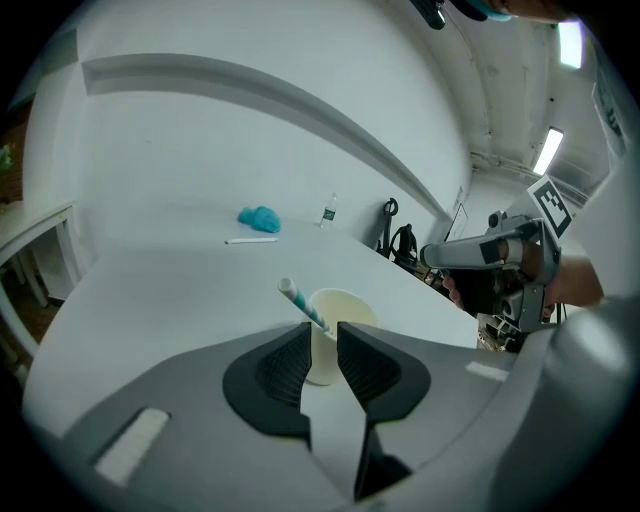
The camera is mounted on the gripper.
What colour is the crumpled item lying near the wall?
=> It is bright blue.
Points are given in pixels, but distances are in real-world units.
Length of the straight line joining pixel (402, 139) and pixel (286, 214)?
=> 118.4 cm
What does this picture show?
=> A wide-angle view from a gripper shows its dark jaws around a pale cup on a white table, with a few other items further back and another hand-held device on the right.
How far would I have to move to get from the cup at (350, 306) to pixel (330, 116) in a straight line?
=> 111.3 cm
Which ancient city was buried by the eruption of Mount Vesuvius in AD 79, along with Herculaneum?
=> Pompeii was buried by that eruption.
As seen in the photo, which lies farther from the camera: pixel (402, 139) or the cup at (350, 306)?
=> Pixel (402, 139)
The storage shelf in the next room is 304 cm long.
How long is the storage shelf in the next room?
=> The storage shelf is 304 cm long.
